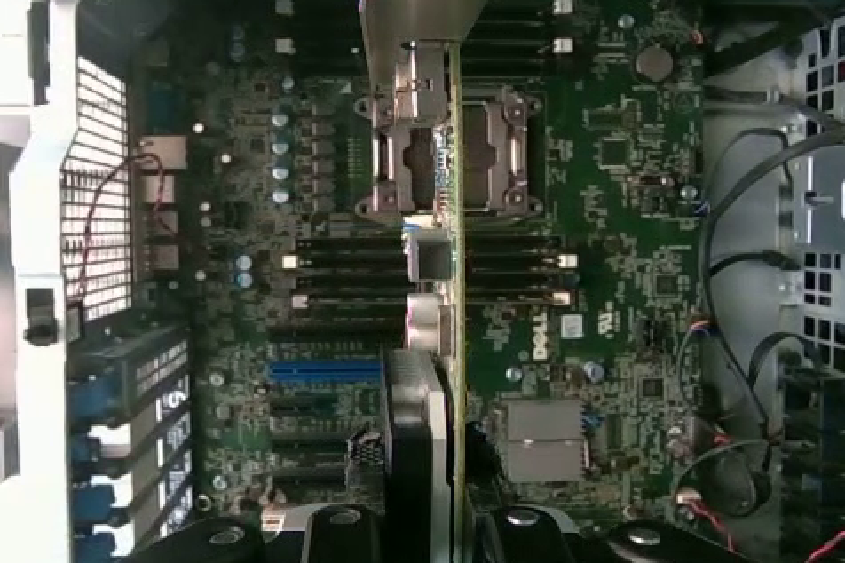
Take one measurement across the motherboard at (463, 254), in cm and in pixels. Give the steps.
Real span ~ 29.6 cm
Opposite edges: (150, 250), (692, 258)
Span in the image = sqrt((692 - 150)**2 + (258 - 250)**2) = 542 px
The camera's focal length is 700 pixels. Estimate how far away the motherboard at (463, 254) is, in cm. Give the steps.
Distance from the camera = focal length * real span / span in the image = 700 * 29.6 / 542 = 38.2 cm
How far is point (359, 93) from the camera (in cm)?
38.2
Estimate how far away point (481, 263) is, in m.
0.385
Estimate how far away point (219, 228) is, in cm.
38.1
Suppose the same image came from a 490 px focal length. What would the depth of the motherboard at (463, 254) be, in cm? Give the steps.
Distance from the camera = focal length * real span / span in the image = 490 * 29.6 / 542 = 26.8 cm
